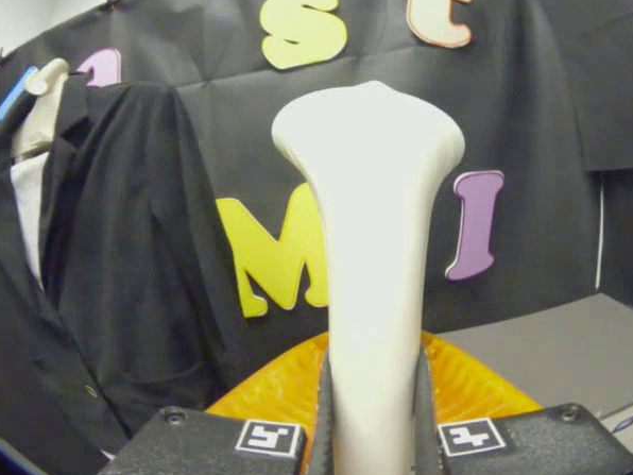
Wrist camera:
Query: What depth does the camera see the grey box at 592,350 at?
Result: Approximately 33.4 centimetres.
Query: What is the true 3D distance from the white garment steamer at 370,254 to the grey box at 592,350?
Result: Roughly 44.8 centimetres.
Query: Is the white garment steamer at 370,254 at a shallower depth than the black jacket at 114,265?
Result: yes
Query: What distance separates pixel 608,265 from the black jacket at 114,265?
Result: It's about 96.2 centimetres.
Query: Is pixel 362,293 out past 20 centimetres from the camera?
Result: no
Query: Guess how far pixel 618,391 is from the lens.
Result: Around 23.1 centimetres.
Query: Pixel 284,208 — depth?
Result: Depth: 69.6 centimetres.
